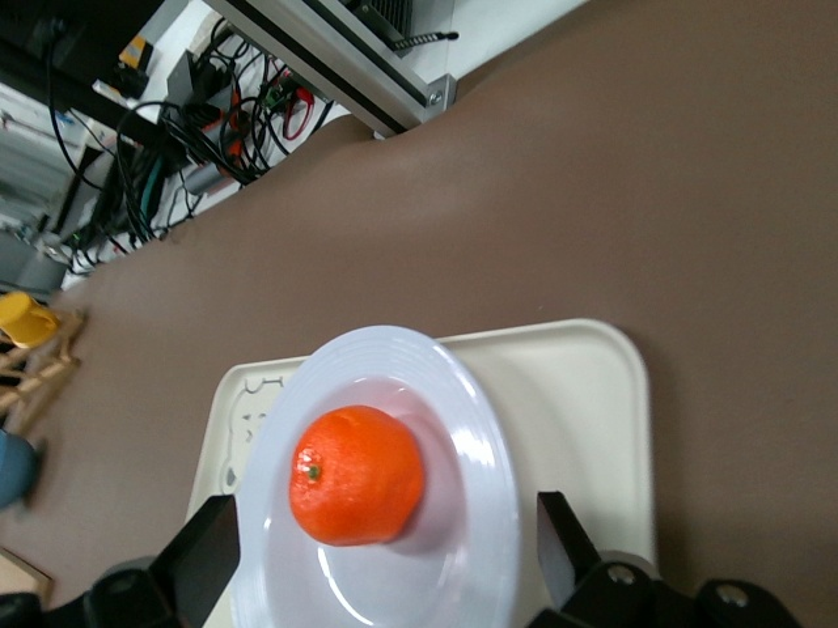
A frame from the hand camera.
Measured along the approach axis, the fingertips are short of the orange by 8.5 centimeters.
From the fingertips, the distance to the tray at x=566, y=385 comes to 12.0 centimeters.
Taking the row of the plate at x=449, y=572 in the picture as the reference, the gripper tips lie above it.
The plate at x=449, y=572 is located 12.5 centimeters from the end effector's fingertips.
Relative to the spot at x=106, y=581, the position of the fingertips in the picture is higher.
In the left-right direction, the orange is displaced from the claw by 2.1 centimeters left.
